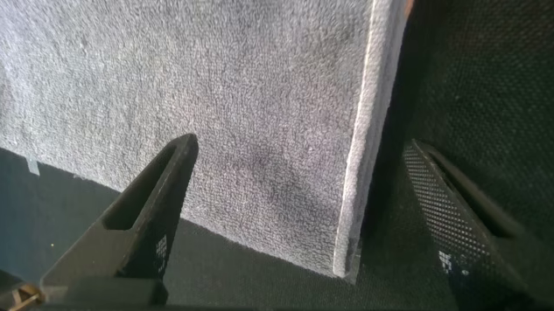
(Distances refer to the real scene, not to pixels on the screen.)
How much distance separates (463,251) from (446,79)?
0.231ft

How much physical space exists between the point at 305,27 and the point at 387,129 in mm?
59

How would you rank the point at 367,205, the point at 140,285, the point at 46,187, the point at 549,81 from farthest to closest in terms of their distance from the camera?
the point at 46,187, the point at 367,205, the point at 549,81, the point at 140,285

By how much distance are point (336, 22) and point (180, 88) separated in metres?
0.10

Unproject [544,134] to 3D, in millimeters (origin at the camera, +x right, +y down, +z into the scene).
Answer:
(101, -8, 106)

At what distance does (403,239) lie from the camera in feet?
0.46

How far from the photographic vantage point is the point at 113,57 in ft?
0.61

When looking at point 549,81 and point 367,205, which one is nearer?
point 549,81

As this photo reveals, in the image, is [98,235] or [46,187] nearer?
[98,235]

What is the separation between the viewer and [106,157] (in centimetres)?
21.4

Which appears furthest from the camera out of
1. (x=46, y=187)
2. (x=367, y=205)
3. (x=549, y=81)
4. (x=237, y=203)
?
(x=46, y=187)

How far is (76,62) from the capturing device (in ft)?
0.67

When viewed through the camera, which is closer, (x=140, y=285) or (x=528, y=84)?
(x=140, y=285)

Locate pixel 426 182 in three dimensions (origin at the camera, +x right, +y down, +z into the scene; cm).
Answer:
(5.5, 1.0, 10.4)

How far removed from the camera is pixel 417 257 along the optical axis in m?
0.14

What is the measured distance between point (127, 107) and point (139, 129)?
1.8cm

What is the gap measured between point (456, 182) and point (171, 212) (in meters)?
0.10

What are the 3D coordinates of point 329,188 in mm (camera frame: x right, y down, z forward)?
(26, 16, 141)

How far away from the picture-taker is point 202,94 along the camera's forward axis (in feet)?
0.53

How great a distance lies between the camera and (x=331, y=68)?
0.13m

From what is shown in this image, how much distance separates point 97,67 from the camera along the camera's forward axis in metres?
0.20

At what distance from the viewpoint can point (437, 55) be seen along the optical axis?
4.56 inches

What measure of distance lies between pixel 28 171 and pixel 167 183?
29.8 centimetres
